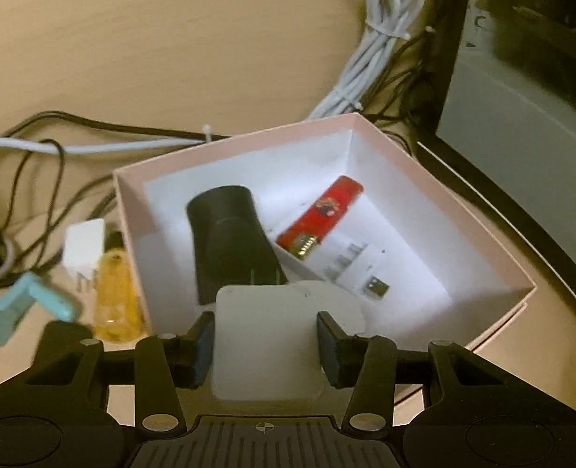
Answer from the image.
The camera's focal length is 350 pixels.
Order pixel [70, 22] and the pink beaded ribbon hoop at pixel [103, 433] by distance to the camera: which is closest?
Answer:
I can't answer that: there isn't a pink beaded ribbon hoop in the photo.
Distance from camera to pixel [316, 14]: does it exceed 10 cm? Return a boolean.
Answer:
True
At which pixel can you see a white square block, and how far away, in cm?
Answer:
[265, 347], 12 cm
